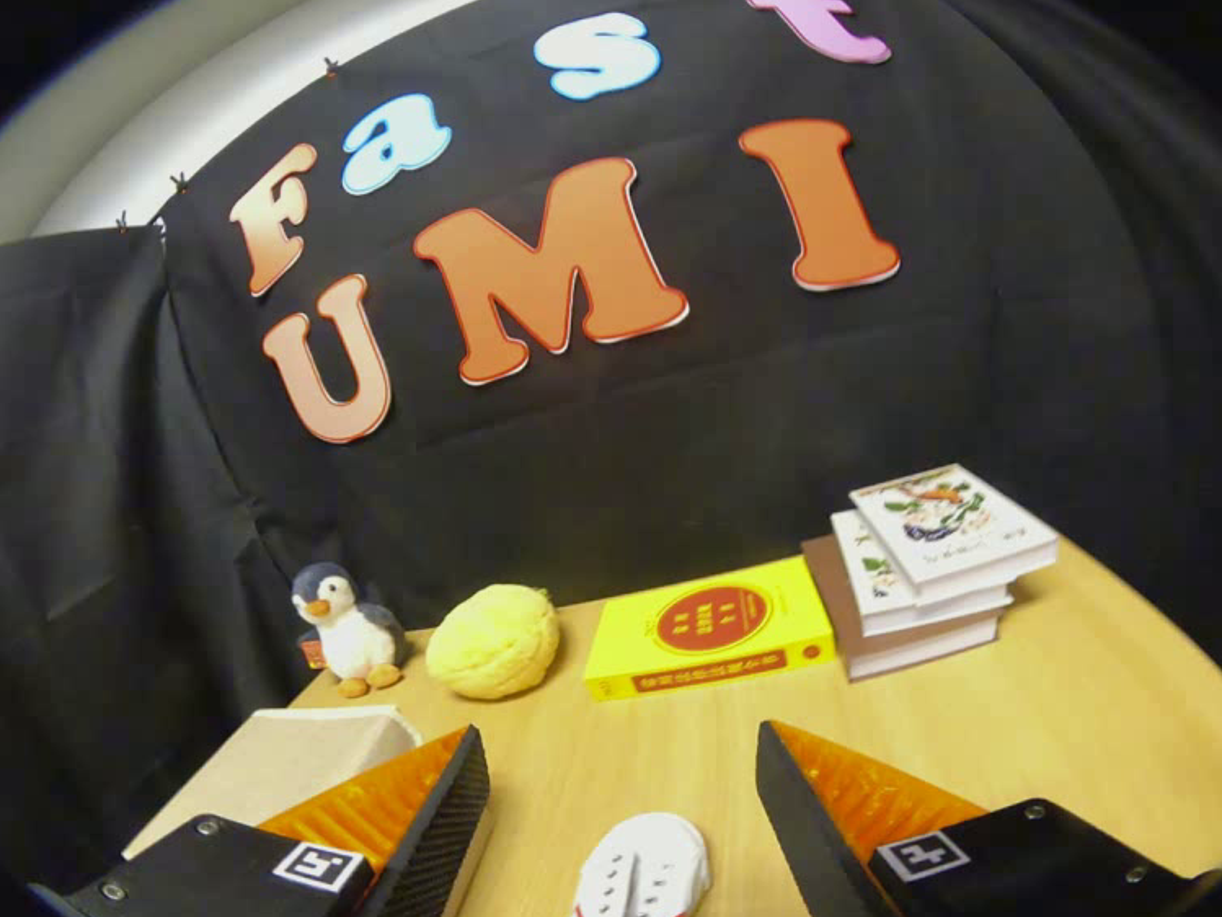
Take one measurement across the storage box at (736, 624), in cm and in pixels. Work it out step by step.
Real size ≈ 27.7 cm
Edges: (588, 659), (822, 605)
Size in pixels = √((822 - 588)² + (659 - 605)²) = 240 px
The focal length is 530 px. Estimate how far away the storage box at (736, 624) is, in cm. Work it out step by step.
Depth = focal length · real size / size in pixels = 530 · 27.7 / 240 = 61.2 cm
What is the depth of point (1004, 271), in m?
0.571
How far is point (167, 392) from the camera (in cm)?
94.4
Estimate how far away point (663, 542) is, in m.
0.866
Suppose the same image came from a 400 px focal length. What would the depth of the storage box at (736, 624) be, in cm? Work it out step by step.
Depth = focal length · real size / size in pixels = 400 · 27.7 / 240 = 46.2 cm
